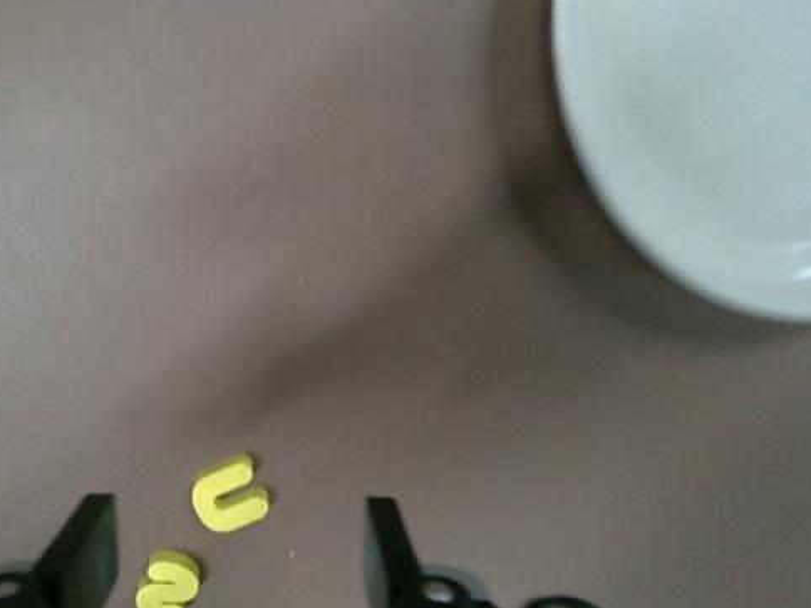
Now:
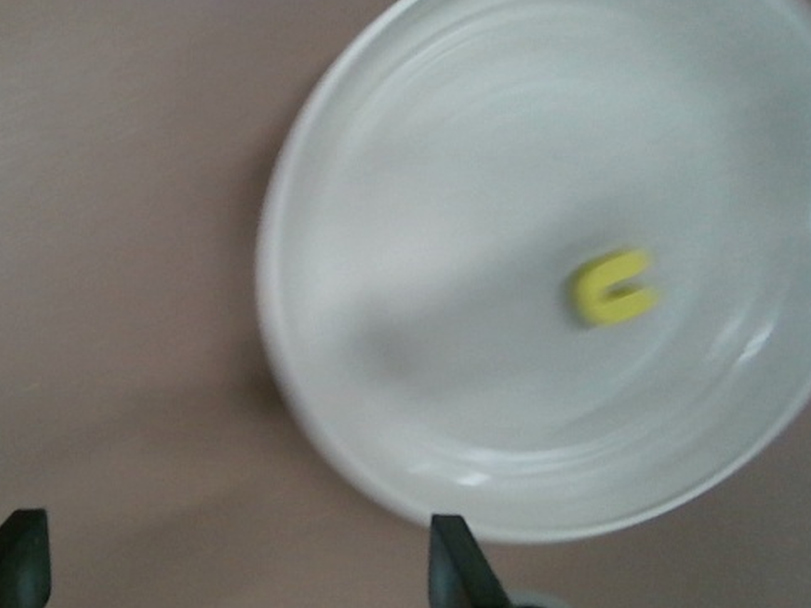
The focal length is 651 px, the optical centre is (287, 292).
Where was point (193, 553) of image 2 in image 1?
[494, 426]
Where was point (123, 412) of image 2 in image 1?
[401, 284]
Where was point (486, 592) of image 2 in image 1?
on the gripper
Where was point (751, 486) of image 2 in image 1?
out of view
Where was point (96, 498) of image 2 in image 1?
[386, 386]
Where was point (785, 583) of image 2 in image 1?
out of view
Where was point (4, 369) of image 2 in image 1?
[272, 263]
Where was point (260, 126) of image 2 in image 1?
out of view
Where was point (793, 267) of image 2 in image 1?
out of view
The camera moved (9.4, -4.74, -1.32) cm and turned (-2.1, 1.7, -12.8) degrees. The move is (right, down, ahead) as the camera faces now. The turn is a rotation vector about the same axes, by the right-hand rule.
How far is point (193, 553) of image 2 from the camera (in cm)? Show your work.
Match in image 1: (494, 426)
Lens distortion: small
With the camera's turn undone = (494, 426) rotated by (2.1, -1.7, 12.8) degrees = (440, 440)
Shift in x = 440 - 193 = 247 px
Pixels from centre = 440 - 287 = 153 px
Depth = (focal length * move right - pixels from centre * move ahead) / shift = (651 * 9.4 - 153 * (-1.32)) / 247 = (6119.4 - (-201.96)) / 247 = 6321.36 / 247 = 25.6 cm
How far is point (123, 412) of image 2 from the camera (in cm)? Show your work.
Match in image 1: (401, 284)
Lens distortion: small
With the camera's turn undone = (401, 284) rotated by (2.1, -1.7, 12.8) degrees = (383, 284)
Shift in x = 383 - 123 = 260 px
Pixels from centre = 383 - 287 = 96 px
Depth = (focal length * move right - pixels from centre * move ahead) / shift = (651 * 9.4 - 96 * (-1.32)) / 260 = (6119.4 - (-126.72)) / 260 = 6246.12 / 260 = 24.0 cm
